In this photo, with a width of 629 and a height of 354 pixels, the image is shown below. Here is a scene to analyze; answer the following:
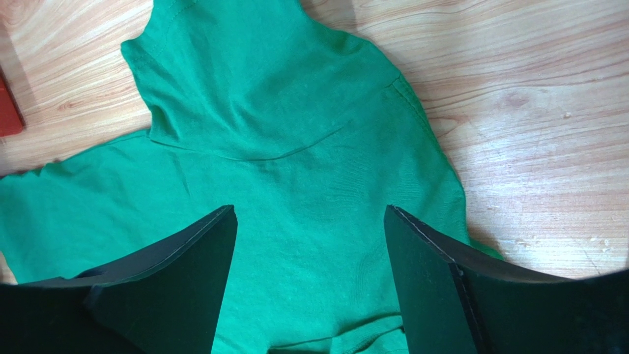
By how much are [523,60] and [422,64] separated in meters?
0.05

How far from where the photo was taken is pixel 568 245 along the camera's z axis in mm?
179

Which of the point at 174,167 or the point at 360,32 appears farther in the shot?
the point at 174,167

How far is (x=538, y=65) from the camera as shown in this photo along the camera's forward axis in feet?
0.53

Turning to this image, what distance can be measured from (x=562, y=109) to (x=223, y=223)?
0.18 meters

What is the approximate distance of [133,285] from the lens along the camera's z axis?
6.5 cm

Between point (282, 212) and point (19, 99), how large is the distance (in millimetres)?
313

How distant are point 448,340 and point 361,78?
0.15 meters

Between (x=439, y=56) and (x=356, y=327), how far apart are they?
8.05 inches

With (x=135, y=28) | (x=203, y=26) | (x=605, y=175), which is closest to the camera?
(x=605, y=175)

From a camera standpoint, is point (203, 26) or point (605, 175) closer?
point (605, 175)

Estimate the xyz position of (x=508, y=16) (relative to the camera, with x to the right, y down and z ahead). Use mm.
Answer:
(101, -81, 159)

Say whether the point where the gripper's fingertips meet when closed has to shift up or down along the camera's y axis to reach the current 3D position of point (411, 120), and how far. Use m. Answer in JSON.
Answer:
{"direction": "up", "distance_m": 0.049}

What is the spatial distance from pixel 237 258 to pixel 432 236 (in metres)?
0.21

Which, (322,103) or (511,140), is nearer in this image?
(511,140)

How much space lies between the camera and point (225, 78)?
8.83 inches

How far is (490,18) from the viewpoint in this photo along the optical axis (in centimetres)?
16.2

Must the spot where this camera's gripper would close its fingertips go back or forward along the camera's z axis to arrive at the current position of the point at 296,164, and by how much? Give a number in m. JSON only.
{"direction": "forward", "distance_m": 0.075}

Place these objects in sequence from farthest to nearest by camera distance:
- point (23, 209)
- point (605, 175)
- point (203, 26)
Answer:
point (23, 209) → point (203, 26) → point (605, 175)

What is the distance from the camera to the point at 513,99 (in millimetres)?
168

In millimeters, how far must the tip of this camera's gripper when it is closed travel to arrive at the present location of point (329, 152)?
73

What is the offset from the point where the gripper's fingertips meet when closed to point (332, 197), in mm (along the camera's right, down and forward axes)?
(16, -2, 73)

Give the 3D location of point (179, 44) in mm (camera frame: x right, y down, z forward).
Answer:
(-92, -92, 220)

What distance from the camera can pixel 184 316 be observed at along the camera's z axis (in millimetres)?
89

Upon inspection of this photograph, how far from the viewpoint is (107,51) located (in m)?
0.26

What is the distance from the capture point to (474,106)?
0.578 feet

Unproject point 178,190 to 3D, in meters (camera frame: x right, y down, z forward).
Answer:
(-0.116, 0.013, 0.278)
